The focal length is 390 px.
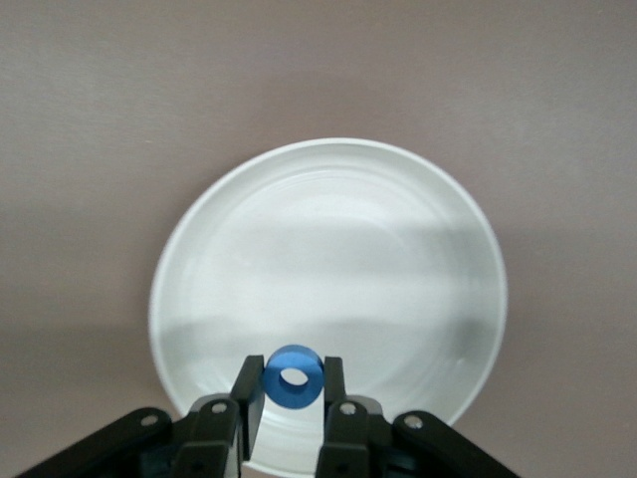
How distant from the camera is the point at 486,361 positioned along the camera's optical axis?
0.233 meters

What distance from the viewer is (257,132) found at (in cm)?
21.4

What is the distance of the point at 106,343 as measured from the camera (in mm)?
222

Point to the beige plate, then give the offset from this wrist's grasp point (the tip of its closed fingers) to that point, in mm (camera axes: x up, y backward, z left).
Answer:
(329, 239), offset (60, -60, -16)

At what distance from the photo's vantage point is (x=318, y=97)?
0.215m

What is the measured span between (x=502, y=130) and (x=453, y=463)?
20.1 centimetres

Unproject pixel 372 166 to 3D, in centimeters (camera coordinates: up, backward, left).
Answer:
(4.1, -21.3, -2.9)

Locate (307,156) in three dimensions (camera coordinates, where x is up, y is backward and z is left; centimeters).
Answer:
(4.5, -20.5, 0.7)

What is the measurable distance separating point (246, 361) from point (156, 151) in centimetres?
12.7

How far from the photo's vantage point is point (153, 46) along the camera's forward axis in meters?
0.200

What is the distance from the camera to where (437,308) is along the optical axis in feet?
0.780

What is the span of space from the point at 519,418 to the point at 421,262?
0.143 metres

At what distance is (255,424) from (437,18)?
0.228 m

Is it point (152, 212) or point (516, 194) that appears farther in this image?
point (516, 194)

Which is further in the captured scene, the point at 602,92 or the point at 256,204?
the point at 602,92

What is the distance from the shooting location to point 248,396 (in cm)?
12.9

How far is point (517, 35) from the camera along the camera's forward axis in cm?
22.5

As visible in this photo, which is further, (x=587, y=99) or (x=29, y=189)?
(x=587, y=99)
